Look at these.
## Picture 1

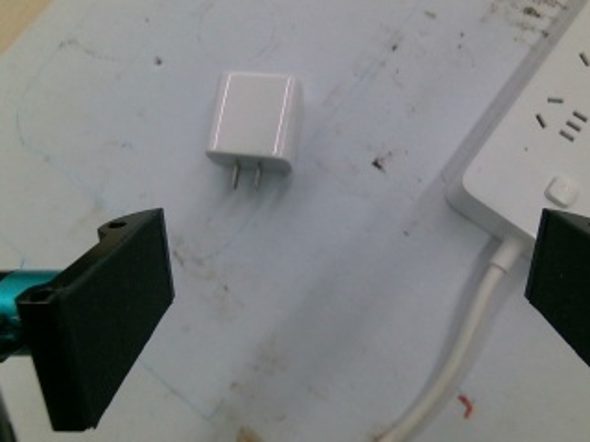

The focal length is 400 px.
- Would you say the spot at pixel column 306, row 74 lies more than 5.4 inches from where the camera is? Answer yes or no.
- yes
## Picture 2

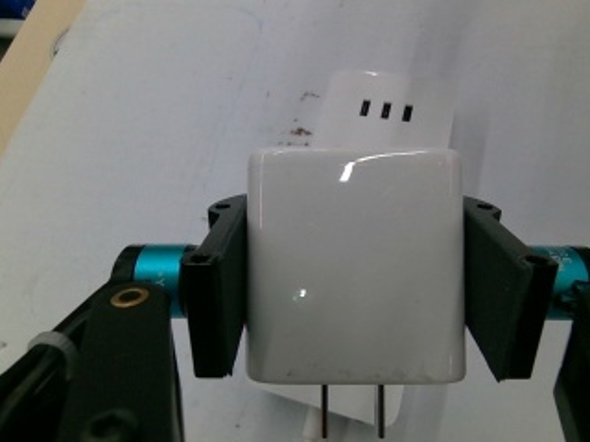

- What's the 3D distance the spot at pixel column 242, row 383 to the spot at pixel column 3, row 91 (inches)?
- approximately 15.3 inches
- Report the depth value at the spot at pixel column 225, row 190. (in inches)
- approximately 11.7 inches
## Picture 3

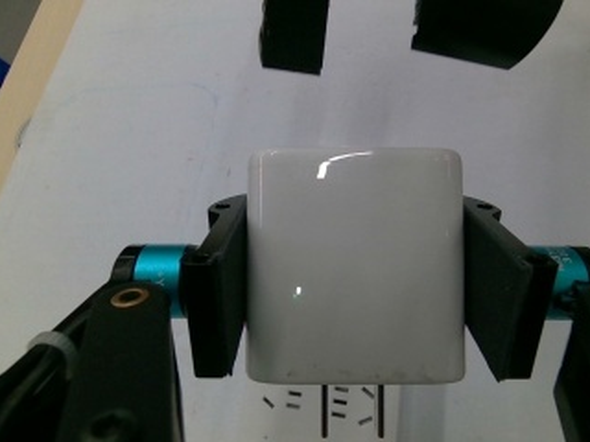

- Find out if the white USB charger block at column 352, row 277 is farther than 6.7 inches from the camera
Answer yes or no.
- no
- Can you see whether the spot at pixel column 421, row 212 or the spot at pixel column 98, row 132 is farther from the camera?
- the spot at pixel column 98, row 132
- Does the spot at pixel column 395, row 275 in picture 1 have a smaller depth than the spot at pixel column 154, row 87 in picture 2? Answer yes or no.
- yes
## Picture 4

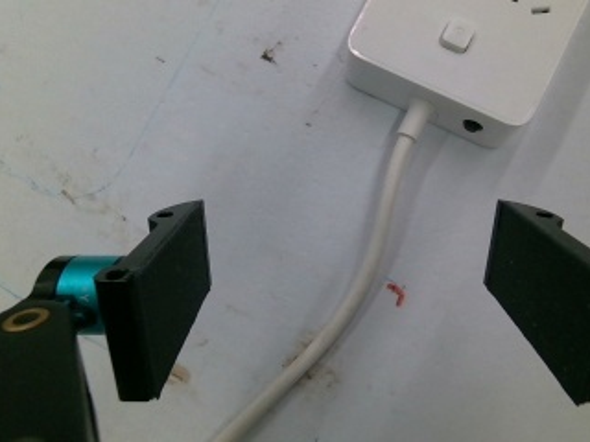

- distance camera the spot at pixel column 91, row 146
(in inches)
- approximately 8.4 inches
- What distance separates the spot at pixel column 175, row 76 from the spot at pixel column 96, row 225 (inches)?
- approximately 3.4 inches
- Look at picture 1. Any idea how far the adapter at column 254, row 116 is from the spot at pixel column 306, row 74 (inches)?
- approximately 2.1 inches
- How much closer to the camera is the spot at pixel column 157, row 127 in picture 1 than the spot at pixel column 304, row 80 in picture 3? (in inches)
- 3.1 inches
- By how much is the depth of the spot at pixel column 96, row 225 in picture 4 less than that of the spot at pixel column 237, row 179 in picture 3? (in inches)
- 4.1 inches
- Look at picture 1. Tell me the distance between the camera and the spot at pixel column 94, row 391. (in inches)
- approximately 2.8 inches
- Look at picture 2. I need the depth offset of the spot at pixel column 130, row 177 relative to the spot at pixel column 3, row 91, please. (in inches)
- approximately -3.6 inches
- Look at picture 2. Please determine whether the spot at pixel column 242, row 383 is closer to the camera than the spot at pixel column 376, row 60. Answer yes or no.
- yes
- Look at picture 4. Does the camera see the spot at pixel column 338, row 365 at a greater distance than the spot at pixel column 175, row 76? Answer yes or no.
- no
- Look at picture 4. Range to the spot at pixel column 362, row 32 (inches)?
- approximately 6.8 inches
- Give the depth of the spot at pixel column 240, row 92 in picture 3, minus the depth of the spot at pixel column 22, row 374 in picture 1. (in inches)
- 4.4 inches
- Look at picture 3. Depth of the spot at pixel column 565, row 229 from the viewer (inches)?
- approximately 9.3 inches
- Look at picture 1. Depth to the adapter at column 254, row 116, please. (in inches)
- approximately 8.5 inches
